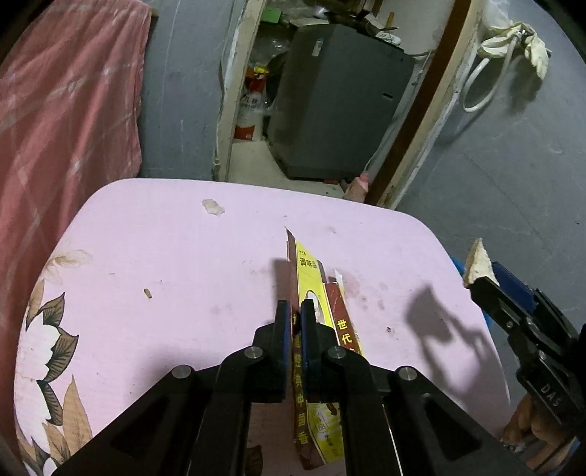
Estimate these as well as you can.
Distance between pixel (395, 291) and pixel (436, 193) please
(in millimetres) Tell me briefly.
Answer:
That's roughly 853mm.
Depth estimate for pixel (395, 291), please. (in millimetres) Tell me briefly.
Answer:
About 196mm.
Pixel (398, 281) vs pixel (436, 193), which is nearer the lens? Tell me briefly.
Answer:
The nearer one is pixel (398, 281).
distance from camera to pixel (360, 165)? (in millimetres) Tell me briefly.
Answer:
The depth is 1240mm.
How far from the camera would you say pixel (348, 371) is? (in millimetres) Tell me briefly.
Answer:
Maybe 62mm.
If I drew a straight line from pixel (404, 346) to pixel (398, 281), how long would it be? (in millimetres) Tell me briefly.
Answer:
Close to 70mm.
